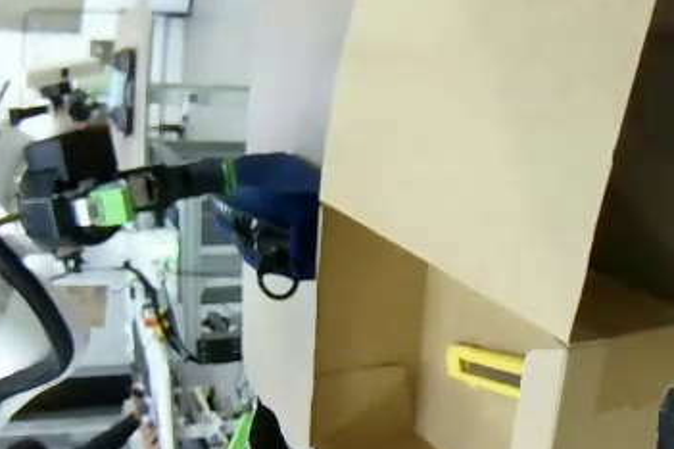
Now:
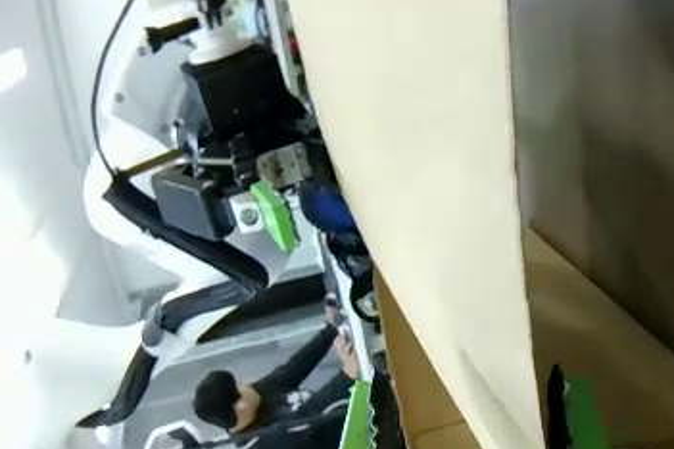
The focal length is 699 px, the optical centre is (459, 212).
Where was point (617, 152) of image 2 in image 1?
hidden
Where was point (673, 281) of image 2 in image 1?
hidden
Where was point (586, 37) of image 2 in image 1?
hidden
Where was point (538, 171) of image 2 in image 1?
hidden
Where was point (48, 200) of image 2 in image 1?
out of view
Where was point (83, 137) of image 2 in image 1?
out of view
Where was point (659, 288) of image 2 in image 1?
hidden
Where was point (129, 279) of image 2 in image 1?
out of view
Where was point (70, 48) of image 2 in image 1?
out of view
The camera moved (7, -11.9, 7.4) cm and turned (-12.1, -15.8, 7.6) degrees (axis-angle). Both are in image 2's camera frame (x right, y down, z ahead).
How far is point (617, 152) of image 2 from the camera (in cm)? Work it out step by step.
Same point in image 1: hidden, so can't triangulate
Depth by eye ≈ 27.3 cm
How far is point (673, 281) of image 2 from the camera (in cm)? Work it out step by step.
Same point in image 1: hidden, so can't triangulate
Depth by eye ≈ 25.4 cm
